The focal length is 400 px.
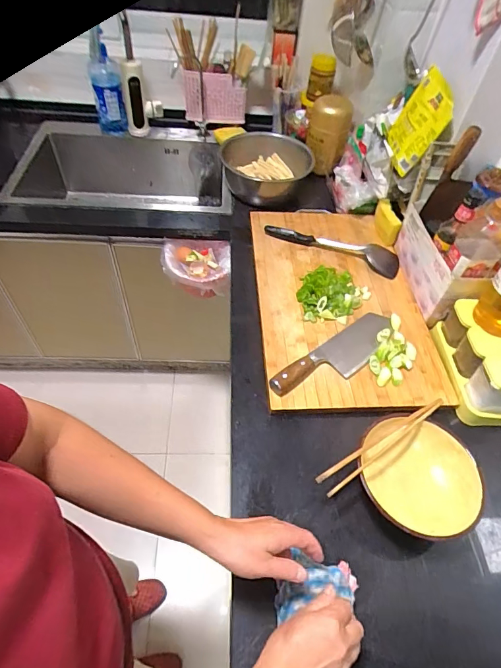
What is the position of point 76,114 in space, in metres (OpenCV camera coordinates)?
(-0.549, -0.693, 1.268)

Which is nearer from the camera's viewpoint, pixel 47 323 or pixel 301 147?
pixel 301 147

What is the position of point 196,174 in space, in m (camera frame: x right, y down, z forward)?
(-0.161, -0.477, 1.203)

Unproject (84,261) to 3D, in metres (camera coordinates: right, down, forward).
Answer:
(-0.531, -0.233, 1.284)

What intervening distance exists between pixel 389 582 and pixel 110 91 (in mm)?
1286

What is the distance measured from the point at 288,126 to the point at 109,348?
0.921m

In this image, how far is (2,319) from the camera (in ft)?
3.975

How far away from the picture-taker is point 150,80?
1.195m

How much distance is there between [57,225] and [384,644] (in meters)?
1.030

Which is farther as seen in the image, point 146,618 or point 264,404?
point 146,618

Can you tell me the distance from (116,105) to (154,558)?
1.304 meters

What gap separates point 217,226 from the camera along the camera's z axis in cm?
99.0

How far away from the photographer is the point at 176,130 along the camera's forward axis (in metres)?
1.242

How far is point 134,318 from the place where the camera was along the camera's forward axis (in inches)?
54.28

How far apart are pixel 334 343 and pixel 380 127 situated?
0.506 metres

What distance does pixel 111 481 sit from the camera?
402 mm

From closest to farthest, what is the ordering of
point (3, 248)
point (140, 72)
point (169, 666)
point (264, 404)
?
point (264, 404), point (169, 666), point (140, 72), point (3, 248)

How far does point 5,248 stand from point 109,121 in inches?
20.99

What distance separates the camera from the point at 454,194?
0.849 meters

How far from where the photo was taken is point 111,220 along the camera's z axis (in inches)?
39.34

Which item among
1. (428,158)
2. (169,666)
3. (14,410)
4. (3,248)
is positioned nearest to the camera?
(14,410)

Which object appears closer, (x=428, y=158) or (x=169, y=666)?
(x=428, y=158)

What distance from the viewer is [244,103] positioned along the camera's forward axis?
1.211 metres
